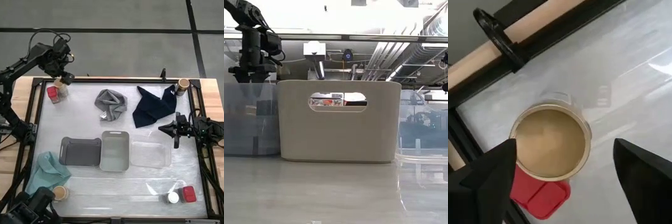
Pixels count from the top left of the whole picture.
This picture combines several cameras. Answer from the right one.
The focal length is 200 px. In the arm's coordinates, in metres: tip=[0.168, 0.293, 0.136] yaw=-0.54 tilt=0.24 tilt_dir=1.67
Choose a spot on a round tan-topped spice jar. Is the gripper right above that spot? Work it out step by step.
Round tan-topped spice jar: pixel (550, 144)
Where the gripper would land: (570, 132)
Error right in the picture ≈ -0.014 m
Error up in the picture ≈ -0.010 m
Picture right, in the arm's axes = (cos(yaw), sin(yaw)) = (cos(-0.54), sin(-0.54)) = (0.858, -0.514)
Picture up, in the arm's axes = (-sin(yaw), cos(yaw)) = (0.514, 0.858)
Move = error right × picture right + error up × picture up = -0.014 × (0.858, -0.514) + (-0.010) × (0.514, 0.858) = (-0.017, -0.001) m
Target = tip + move = (0.168, 0.293) + (-0.017, -0.001) = (0.151, 0.292) m
Length of the move = √((-0.017)² + (-0.001)²) = 0.017 m
Lined up (within 0.02 m)? 0.017 < 0.02, so yes
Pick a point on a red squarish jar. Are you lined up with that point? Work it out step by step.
Red squarish jar: pixel (539, 190)
Where the gripper would land: (570, 132)
Error right in the picture ≈ -0.030 m
Error up in the picture ≈ -0.065 m
Picture right, in the arm's axes = (cos(yaw), sin(yaw)) = (cos(-0.54), sin(-0.54)) = (0.858, -0.514)
Picture up, in the arm's axes = (-sin(yaw), cos(yaw)) = (0.514, 0.858)
Move = error right × picture right + error up × picture up = -0.030 × (0.858, -0.514) + (-0.065) × (0.514, 0.858) = (-0.059, -0.040) m
Target = tip + move = (0.168, 0.293) + (-0.059, -0.040) = (0.109, 0.253) m
Length of the move = √((-0.059)² + (-0.040)²) = 0.071 m
Lined up (within 0.02 m)? 0.071 ≥ 0.02, so no
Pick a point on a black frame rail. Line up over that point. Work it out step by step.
Black frame rail: pixel (480, 78)
Where the gripper would land: (570, 132)
Error right in the picture ≈ -0.113 m
Error up in the picture ≈ 0.041 m
Picture right, in the arm's axes = (cos(yaw), sin(yaw)) = (cos(-0.54), sin(-0.54)) = (0.858, -0.514)
Picture up, in the arm's axes = (-sin(yaw), cos(yaw)) = (0.514, 0.858)
Move = error right × picture right + error up × picture up = -0.113 × (0.858, -0.514) + 0.041 × (0.514, 0.858) = (-0.076, 0.093) m
Target = tip + move = (0.168, 0.293) + (-0.076, 0.093) = (0.092, 0.386) m
Length of the move = √((-0.076)² + 0.093²) = 0.120 m
Lined up before moving (within 0.02 m)? 0.120 ≥ 0.02, so no
